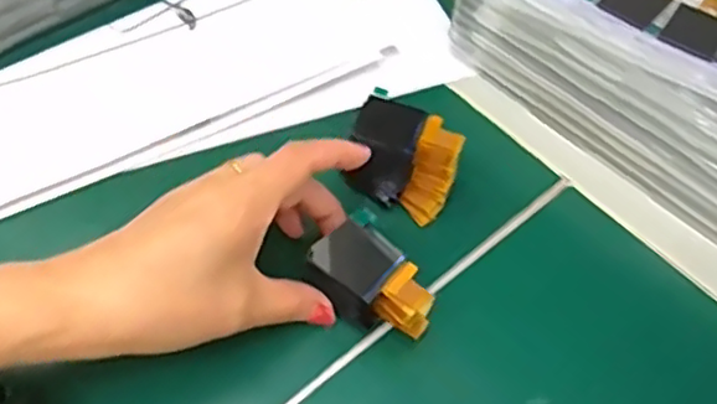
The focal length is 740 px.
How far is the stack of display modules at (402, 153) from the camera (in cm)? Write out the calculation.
Edges: (349, 138), (454, 181)
Real size ≈ 5.7 cm
Size in pixels = √((454 − 349)² + (181 − 138)²) = 113 px
Depth = focal length × real size / size in pixels = 740 × 5.7 / 113 = 37.3 cm
